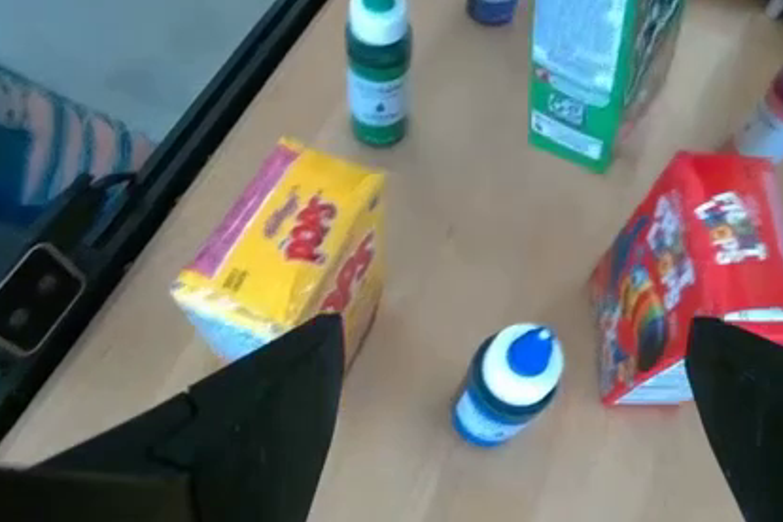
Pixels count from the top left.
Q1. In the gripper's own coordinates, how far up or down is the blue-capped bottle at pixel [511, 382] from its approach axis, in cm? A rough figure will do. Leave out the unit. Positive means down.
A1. 7

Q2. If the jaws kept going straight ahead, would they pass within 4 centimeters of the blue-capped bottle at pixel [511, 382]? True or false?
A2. false

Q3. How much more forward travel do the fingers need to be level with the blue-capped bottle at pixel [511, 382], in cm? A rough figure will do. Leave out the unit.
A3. 9

